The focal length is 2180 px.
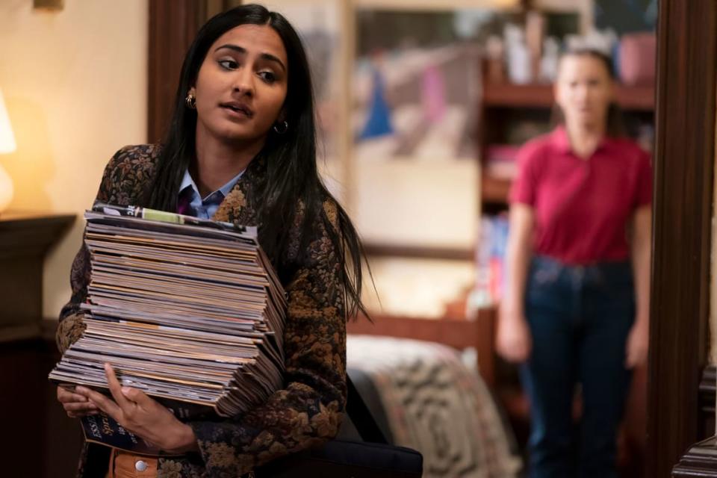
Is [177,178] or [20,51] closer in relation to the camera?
[177,178]

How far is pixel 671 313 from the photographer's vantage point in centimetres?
395

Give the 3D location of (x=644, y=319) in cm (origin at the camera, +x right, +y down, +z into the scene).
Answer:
(88, 25, 669)

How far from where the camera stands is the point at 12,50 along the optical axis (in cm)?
466

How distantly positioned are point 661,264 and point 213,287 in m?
1.42

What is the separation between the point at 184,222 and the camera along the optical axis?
2.71 m

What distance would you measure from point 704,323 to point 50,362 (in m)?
1.43

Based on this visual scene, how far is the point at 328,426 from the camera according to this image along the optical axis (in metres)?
2.94

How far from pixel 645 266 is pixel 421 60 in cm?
493

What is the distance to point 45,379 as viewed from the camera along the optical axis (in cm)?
458

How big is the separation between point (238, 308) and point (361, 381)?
4269 mm

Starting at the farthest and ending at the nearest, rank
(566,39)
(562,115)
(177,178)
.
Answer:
(566,39)
(562,115)
(177,178)

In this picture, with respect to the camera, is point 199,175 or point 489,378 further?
point 489,378

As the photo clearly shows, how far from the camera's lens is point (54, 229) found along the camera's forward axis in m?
4.52

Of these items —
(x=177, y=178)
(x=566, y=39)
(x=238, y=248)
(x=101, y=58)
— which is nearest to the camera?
(x=238, y=248)

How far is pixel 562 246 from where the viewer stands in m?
6.94

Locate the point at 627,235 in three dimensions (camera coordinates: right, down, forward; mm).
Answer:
(880, -11, 7137)

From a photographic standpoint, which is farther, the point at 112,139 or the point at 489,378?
the point at 489,378

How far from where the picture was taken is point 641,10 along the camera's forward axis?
9249mm

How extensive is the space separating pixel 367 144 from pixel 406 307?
1.28 meters

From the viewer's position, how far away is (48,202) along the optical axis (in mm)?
4640

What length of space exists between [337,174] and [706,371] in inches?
311

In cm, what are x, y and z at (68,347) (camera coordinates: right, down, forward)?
(-41, 15, 306)
